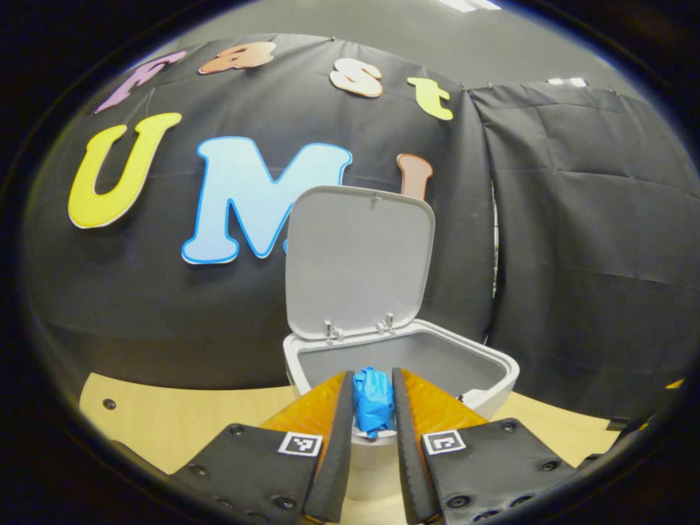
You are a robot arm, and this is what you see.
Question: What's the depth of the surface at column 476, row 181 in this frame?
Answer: 81.6 cm

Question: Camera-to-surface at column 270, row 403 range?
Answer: 43.8 cm

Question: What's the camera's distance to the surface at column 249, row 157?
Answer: 44.7 cm

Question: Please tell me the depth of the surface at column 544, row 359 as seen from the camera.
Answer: 56.4 cm

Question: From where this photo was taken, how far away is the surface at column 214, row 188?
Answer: 42.5 cm

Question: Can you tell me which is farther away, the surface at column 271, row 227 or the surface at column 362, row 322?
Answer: the surface at column 271, row 227

